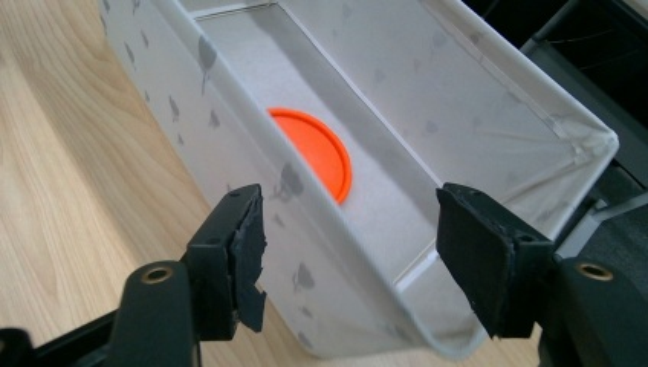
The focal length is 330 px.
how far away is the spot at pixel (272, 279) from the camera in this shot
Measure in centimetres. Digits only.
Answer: 29.1
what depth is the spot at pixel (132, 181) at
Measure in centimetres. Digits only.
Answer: 34.0
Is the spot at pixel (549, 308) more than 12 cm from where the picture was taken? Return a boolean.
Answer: false
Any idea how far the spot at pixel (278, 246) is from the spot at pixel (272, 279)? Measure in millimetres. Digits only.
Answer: 60
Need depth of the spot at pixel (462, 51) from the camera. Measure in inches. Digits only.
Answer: 14.3
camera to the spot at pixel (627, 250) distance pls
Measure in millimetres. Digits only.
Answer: 1582
